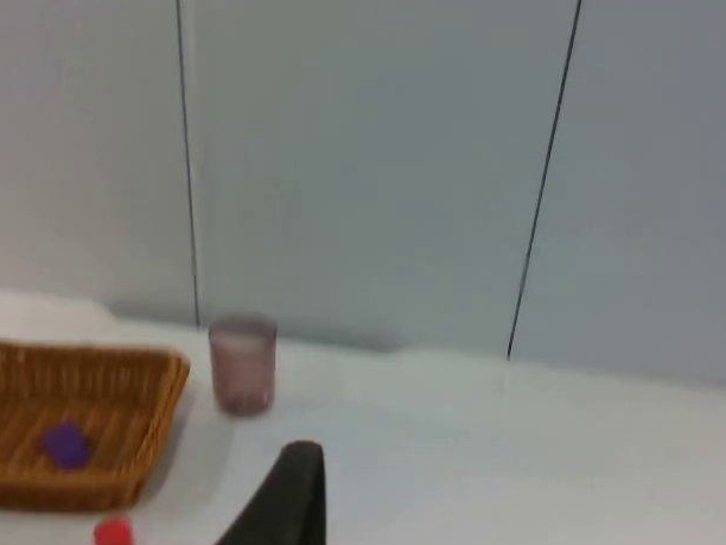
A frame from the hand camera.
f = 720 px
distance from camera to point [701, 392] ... 0.869 m
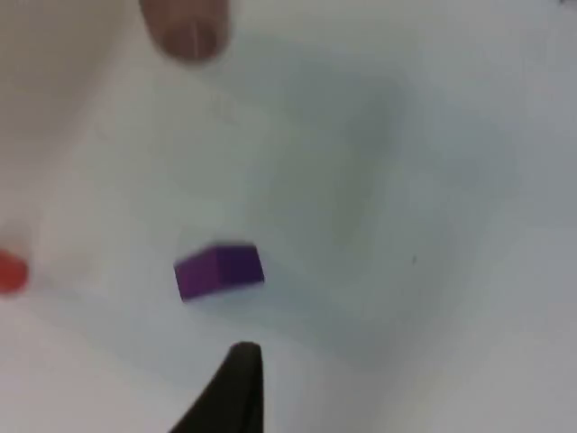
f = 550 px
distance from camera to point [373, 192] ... 0.404 m
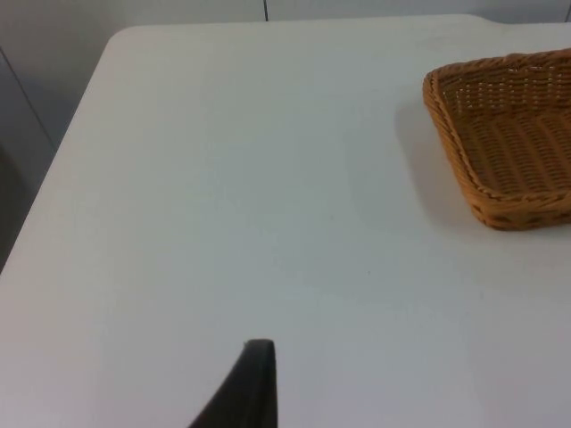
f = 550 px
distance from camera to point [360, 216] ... 0.515 m
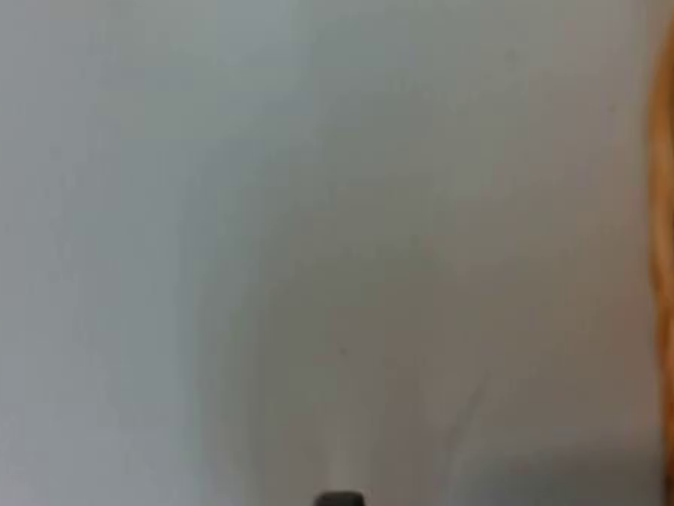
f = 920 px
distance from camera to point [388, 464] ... 0.130 m
